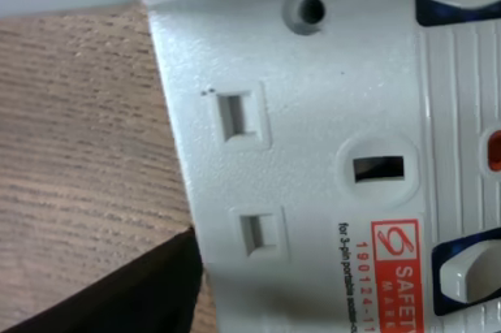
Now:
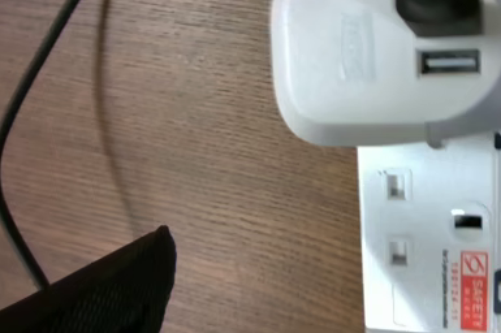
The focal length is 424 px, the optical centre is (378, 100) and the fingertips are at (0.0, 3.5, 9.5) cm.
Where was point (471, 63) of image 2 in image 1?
out of view
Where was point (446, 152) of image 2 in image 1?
[326, 38]
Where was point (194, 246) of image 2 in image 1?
out of view
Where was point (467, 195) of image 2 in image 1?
[373, 120]
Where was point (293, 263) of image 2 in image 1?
[111, 249]
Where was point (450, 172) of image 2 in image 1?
[338, 79]
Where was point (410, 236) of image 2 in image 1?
[276, 202]
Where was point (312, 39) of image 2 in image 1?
out of view
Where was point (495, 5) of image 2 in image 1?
out of view
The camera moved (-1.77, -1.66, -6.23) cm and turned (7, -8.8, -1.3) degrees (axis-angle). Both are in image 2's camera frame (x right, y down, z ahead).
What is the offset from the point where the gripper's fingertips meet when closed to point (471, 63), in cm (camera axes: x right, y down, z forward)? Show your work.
In image 1: out of view, so can't triangulate
Depth ≈ 9.4 cm
Right of the camera = (x - centre x) × depth / focal length = (471 - 378) × 9.4 / 424 = 2.1 cm
Down from the camera = (y - centre y) × depth / focal length = (63 - 100) × 9.4 / 424 = -0.8 cm
Offset = (right, down, depth) - fingertips = (2.1, -0.8, 9.4) - (0.0, 3.5, 9.5) = (2.1, -4.3, -0.1) cm
Between the fingers? no
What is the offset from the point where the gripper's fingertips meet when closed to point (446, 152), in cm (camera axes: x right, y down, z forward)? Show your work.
In image 1: (326, 38)
Lens distortion: small
Corrected for the turn = (326, 38) rotated by (-7, 8.8, 1.3) degrees = (392, 90)
Parallax in y = 90 - 152 = -62 px
Pixels from centre = 90 - 100 = -10 px
Depth = (focal length × move down - pixels from centre × move ahead) / parallax = (424 × (-1.66) - (-10) × (-6.23)) / (-62) = (-703.84 - 62.3) / (-62) = -766.14 / (-62) = 12.4 cm
Right of the camera = (x - centre x) × depth / focal length = (446 - 378) × 12.4 / 424 = 2.0 cm
Down from the camera = (y - centre y) × depth / focal length = (152 - 100) × 12.4 / 424 = 1.5 cm
Offset = (right, down, depth) - fingertips = (2.0, 1.5, 12.4) - (0.0, 3.5, 9.5) = (2.0, -2.0, 2.9) cm
Between the fingers? no
